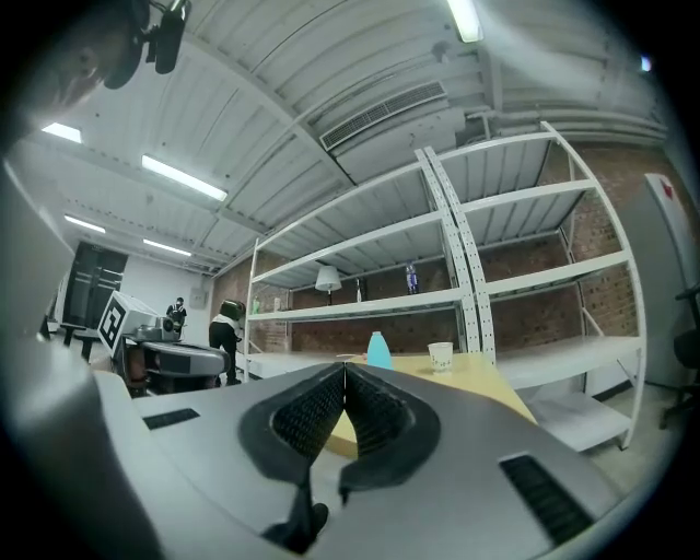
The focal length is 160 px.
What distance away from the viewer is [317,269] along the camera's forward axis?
1.483 meters

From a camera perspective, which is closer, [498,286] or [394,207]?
[498,286]

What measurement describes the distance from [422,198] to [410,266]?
716mm

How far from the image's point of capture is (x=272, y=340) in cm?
223.2

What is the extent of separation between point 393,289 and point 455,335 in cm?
66.4

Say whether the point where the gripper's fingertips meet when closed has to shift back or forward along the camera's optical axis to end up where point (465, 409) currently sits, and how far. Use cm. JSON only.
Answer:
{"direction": "back", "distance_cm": 6.0}

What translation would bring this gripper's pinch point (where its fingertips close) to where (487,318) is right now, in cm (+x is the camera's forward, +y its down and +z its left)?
(45.4, 10.9, -59.8)

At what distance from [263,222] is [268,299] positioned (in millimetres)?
1524

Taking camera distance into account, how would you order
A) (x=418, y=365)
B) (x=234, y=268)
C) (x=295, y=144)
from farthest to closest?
(x=234, y=268) → (x=295, y=144) → (x=418, y=365)

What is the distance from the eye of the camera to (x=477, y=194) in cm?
109.5

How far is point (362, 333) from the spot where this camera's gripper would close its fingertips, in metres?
1.542

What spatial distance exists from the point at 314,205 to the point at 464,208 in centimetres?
204.0

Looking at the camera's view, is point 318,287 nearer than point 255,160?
Yes

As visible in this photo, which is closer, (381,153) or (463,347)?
(463,347)

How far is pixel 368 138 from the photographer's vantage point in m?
1.352

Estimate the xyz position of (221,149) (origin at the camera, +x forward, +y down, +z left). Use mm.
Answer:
(1384, -1577, 1498)

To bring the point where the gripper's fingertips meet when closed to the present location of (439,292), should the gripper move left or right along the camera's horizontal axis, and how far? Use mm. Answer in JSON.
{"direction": "right", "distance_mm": 429}

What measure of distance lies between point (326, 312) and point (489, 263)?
132.3 cm

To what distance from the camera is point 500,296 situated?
0.962 metres

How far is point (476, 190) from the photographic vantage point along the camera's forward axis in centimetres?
105.7

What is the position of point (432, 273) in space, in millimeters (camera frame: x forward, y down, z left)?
(1334, -55, -746)

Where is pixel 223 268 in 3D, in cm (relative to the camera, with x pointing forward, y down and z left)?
(396.6, -32.7, 339.0)

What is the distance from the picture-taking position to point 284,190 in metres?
2.260

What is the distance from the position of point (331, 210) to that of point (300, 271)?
24.31 inches

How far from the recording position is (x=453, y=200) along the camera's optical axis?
2.425 feet

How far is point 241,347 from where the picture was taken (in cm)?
279.7

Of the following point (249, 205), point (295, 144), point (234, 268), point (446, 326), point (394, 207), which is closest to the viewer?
point (446, 326)
